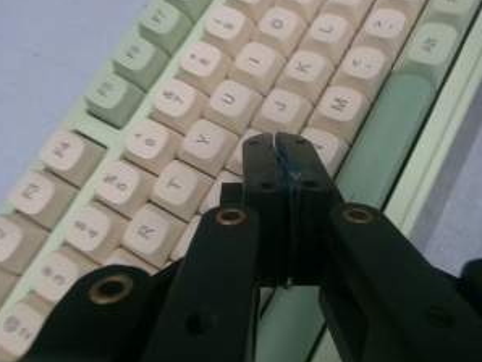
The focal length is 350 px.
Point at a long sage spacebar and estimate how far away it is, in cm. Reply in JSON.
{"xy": [366, 178], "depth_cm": 11.4}
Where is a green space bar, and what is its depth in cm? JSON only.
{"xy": [291, 320], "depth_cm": 10.5}
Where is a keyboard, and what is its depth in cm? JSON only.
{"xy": [350, 68], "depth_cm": 12.7}
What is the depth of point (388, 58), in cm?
12.8
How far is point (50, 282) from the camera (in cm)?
11.7
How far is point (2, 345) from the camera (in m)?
0.11
